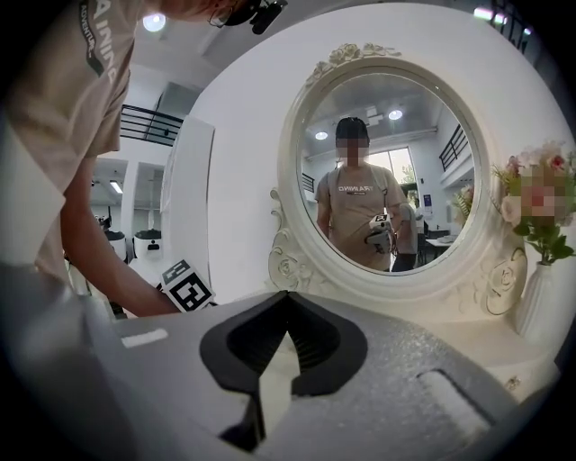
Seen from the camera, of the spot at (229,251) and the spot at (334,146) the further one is the spot at (229,251).
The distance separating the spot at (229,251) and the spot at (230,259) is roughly 4.2 cm.
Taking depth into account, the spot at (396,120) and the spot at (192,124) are 115.3 cm apart.
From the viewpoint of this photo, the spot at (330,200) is 31.8 cm away.
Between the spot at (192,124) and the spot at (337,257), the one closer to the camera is the spot at (337,257).
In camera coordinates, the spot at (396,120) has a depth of 21.2 cm.
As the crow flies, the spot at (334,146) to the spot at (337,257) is 27.7 cm.
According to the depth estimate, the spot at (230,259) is 66.1 cm from the camera.
